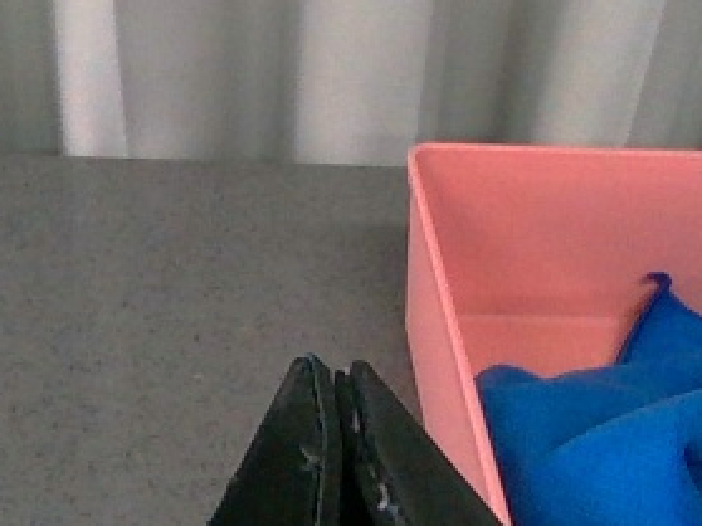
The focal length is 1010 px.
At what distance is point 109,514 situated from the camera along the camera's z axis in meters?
0.441

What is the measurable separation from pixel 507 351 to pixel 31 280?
269 mm

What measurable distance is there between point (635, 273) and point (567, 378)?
15.4 centimetres

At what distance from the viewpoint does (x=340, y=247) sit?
2.025 ft

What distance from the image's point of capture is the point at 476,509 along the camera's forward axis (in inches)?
3.15

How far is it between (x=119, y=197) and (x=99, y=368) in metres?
0.166

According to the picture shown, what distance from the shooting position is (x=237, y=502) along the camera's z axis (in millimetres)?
78

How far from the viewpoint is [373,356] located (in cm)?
54.1

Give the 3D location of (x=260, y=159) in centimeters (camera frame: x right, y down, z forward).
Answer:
(-6.8, -7.7, 73.9)

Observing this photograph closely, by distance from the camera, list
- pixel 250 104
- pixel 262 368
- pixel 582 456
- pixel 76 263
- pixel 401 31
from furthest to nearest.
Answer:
pixel 250 104, pixel 401 31, pixel 76 263, pixel 262 368, pixel 582 456

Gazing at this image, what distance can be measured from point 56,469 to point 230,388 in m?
0.096

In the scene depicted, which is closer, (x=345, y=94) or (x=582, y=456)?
(x=582, y=456)

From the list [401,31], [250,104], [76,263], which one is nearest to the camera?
[76,263]

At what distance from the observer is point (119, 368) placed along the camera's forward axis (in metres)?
0.516

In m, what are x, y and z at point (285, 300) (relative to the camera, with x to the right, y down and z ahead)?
(-0.038, 0.021, 0.572)

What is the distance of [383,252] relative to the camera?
61.8 centimetres

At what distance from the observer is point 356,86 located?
26.74 inches

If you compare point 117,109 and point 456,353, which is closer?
point 456,353

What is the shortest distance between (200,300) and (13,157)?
0.211 meters

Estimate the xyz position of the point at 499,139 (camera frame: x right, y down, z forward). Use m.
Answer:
(0.109, -0.093, 0.761)

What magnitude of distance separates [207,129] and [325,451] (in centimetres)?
64.0

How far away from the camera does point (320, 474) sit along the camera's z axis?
0.268 feet

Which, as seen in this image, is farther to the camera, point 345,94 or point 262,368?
point 345,94
